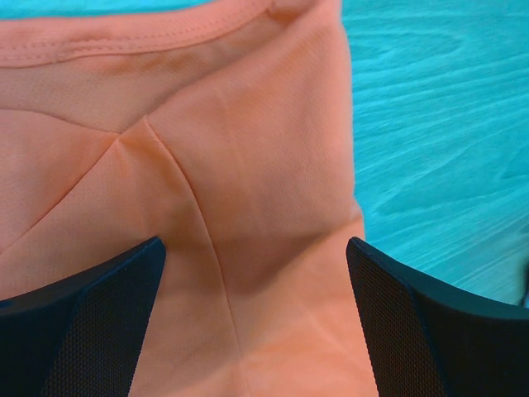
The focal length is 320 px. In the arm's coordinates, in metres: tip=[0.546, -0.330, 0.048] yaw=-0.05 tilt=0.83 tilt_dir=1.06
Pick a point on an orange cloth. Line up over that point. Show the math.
Orange cloth: pixel (192, 127)
Going straight down, the gripper lands at: (240, 235)
Error right in the image ≈ -0.024 m
Error up in the image ≈ 0.053 m
Image right, in the arm's axes = (cos(yaw), sin(yaw)) = (cos(-0.05), sin(-0.05)) = (0.999, -0.050)
Image up, in the arm's axes = (-sin(yaw), cos(yaw)) = (0.050, 0.999)
Move = error right * image right + error up * image up = -0.024 * (0.999, -0.050) + 0.053 * (0.050, 0.999) = (-0.021, 0.054) m
Target = tip + move = (0.546, -0.330) + (-0.021, 0.054) = (0.525, -0.276) m
Distance to move = sqrt((-0.021)^2 + 0.054^2) = 0.058 m
Lined up before the move (within 0.02 m)? 0.058 >= 0.02, so no
